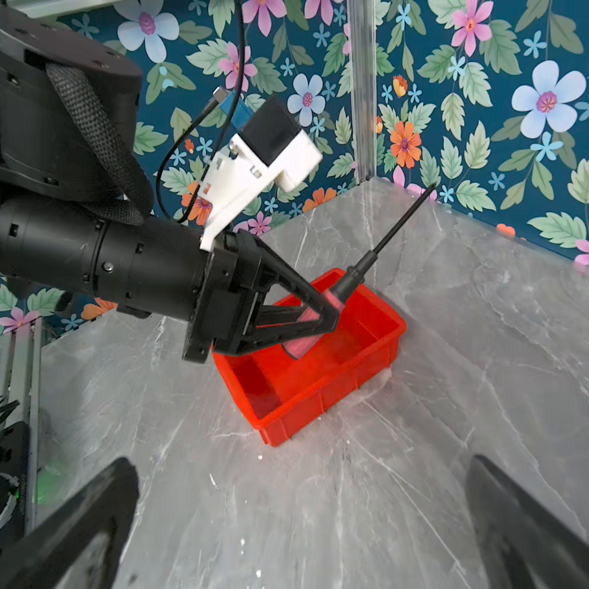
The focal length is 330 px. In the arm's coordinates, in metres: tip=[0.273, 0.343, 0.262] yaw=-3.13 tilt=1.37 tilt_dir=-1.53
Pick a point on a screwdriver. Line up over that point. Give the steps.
Screwdriver: at (339, 293)
Spot straight below the gripper: below the image
Offset right in the image ≈ 0.027 m
Offset up in the image ≈ 0.156 m
Image right, in the arm's axes = (cos(yaw), sin(yaw)) = (cos(-3.13), sin(-3.13)) = (-1.000, -0.012)
Image up, in the arm's axes = (-sin(yaw), cos(yaw)) = (0.012, -1.000)
Move = offset right * image right + offset up * image up = 0.027 * (-1.000, -0.012) + 0.156 * (0.012, -1.000) = (-0.025, -0.156) m
Target = tip + move = (0.273, 0.343) + (-0.025, -0.156) = (0.248, 0.187) m
Length of the move = sqrt((-0.025)^2 + (-0.156)^2) = 0.158 m
Lined up before the move (within 0.02 m)? 0.158 >= 0.02, so no
